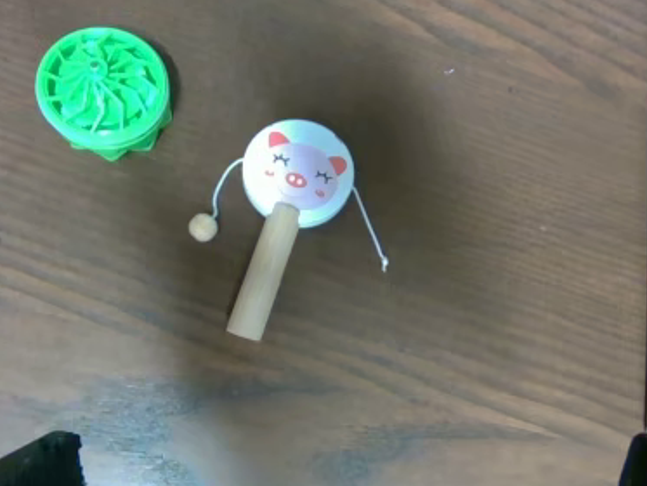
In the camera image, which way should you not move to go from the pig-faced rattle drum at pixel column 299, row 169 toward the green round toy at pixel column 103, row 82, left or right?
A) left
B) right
B)
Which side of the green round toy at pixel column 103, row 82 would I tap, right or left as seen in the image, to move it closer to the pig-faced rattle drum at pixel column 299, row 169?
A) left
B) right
A)
